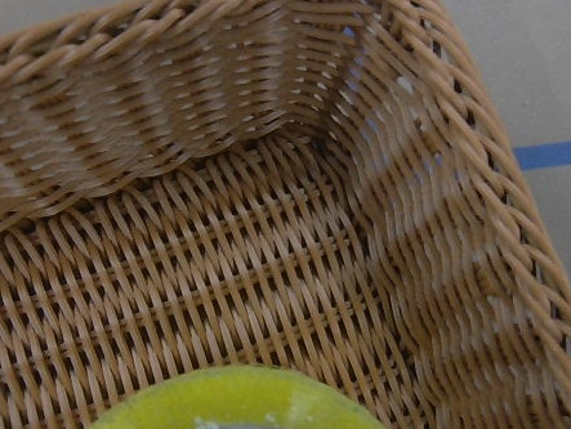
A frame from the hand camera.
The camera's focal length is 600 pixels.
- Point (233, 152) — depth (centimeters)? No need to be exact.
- Looks like 23cm.
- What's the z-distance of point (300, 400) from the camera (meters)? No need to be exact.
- Somewhere near 0.17m.
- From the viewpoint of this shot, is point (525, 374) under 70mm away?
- nope
